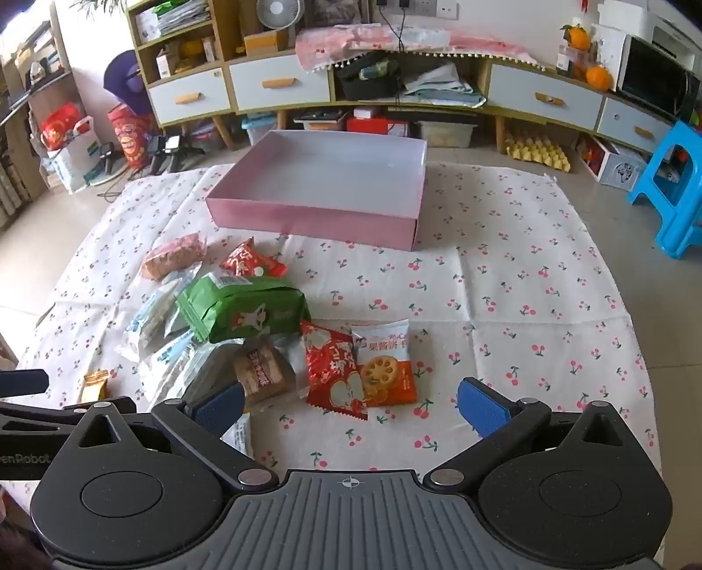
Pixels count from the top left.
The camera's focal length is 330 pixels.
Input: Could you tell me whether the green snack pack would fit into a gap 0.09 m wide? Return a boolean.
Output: True
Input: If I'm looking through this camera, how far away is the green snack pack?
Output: 0.216 m.
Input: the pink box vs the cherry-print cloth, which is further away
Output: The pink box.
